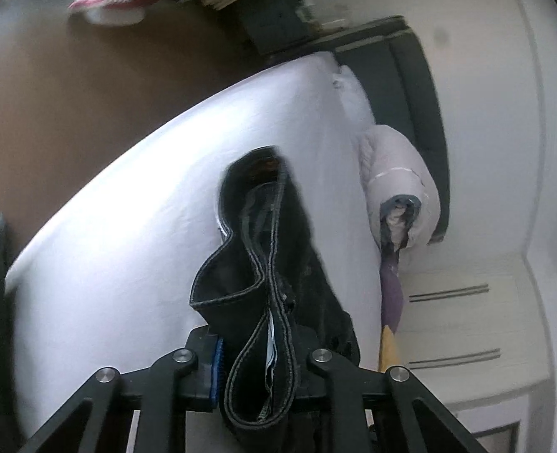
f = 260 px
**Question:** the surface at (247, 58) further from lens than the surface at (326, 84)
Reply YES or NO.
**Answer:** YES.

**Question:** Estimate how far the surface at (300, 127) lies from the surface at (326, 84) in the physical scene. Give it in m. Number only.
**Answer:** 0.615

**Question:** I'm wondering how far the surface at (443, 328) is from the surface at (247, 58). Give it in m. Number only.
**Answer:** 3.418

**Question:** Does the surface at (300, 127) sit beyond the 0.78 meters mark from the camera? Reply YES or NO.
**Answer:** NO.

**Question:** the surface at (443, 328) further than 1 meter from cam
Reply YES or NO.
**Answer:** YES.

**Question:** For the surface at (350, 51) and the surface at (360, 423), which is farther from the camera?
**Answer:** surface at (350, 51)

